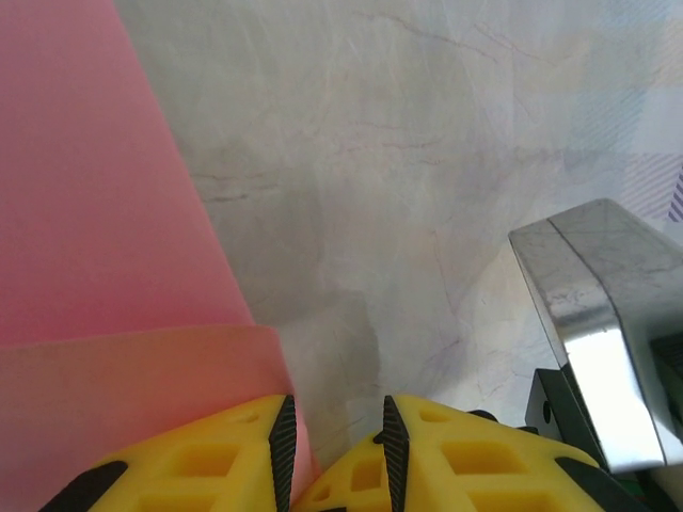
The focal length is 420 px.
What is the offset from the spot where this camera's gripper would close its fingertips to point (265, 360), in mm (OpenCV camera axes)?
(-18, -10, 12)

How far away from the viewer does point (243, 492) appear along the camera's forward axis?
0.182 ft

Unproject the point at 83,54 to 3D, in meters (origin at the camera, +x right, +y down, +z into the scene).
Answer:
(-0.039, -0.031, 0.064)

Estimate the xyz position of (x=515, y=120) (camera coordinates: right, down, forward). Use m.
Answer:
(0.073, -0.056, 0.168)

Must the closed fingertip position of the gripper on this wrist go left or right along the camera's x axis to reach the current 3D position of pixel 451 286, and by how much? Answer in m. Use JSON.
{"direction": "right", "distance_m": 0.045}

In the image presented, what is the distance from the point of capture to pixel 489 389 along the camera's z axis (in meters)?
0.219

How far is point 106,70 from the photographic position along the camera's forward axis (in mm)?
66

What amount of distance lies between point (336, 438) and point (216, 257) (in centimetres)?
7.8

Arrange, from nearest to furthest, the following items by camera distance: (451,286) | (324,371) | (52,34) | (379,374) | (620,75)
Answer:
1. (52,34)
2. (324,371)
3. (379,374)
4. (451,286)
5. (620,75)

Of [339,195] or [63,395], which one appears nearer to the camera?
[63,395]

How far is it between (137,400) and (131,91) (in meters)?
0.058

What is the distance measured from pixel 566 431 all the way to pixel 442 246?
6.8cm

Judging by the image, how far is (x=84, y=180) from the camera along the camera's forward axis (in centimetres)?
6.8

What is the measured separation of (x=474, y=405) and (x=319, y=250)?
0.146m

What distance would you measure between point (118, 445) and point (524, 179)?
0.594 ft

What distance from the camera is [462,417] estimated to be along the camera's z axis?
0.076m

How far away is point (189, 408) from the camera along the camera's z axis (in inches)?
3.62

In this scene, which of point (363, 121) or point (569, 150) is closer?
point (363, 121)

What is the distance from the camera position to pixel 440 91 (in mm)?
129

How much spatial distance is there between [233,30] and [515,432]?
8.9 centimetres

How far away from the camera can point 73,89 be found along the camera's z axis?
64 mm

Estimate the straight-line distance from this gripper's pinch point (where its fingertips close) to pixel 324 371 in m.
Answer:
0.029

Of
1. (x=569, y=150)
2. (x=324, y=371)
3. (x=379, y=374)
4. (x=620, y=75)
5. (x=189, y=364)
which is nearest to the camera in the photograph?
(x=189, y=364)

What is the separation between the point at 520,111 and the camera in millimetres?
170

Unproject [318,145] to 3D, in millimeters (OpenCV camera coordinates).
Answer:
(-4, -27, 100)

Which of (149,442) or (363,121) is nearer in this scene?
(149,442)

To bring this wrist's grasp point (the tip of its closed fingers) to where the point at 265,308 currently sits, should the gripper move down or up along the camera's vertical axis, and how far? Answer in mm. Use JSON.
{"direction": "up", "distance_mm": 23}
